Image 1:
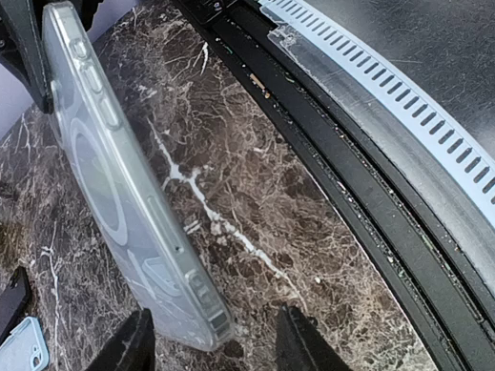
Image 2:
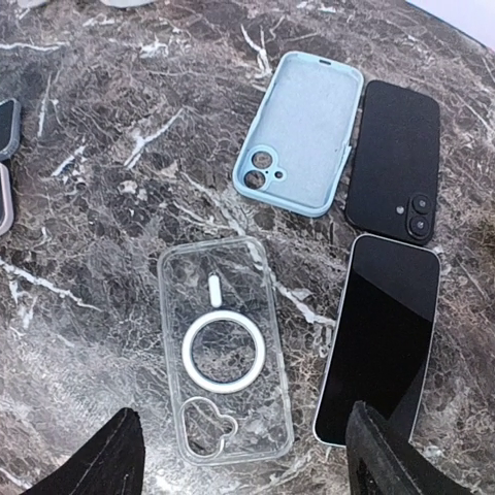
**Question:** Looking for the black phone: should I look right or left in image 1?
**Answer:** left

